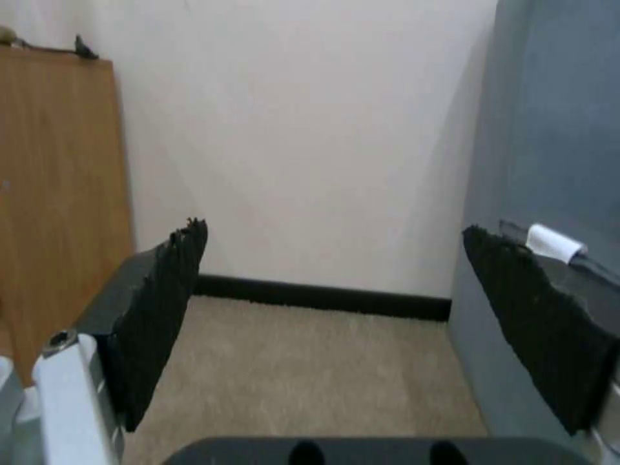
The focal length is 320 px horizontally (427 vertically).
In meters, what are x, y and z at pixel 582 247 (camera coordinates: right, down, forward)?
(0.301, 0.012, 0.347)

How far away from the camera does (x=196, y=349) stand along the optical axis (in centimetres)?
69.2

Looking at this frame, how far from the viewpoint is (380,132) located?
0.730 metres

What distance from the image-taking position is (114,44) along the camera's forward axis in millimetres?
730

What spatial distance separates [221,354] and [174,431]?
6.57 inches

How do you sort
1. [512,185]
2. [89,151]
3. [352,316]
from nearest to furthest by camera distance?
[512,185], [89,151], [352,316]

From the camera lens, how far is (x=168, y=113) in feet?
2.485

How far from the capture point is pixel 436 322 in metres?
0.824

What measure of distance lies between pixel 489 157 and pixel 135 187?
824mm

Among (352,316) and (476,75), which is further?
(352,316)

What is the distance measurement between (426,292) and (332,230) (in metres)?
0.274

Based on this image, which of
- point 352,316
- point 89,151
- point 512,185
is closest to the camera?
point 512,185

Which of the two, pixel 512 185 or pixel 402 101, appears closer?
pixel 512 185

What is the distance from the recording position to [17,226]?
1.711 ft

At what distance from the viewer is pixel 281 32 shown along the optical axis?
0.697m

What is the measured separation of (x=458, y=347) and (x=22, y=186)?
0.873 metres

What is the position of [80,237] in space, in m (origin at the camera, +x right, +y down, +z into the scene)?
(-0.478, 0.007, 0.650)

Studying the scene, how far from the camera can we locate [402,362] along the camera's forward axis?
0.701m

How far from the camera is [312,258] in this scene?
2.676 feet

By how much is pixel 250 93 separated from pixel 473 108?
1.655ft

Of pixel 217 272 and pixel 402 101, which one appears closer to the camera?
pixel 402 101

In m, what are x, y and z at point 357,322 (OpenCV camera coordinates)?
(0.119, 0.172, 0.805)

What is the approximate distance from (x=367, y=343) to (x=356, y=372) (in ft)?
0.299
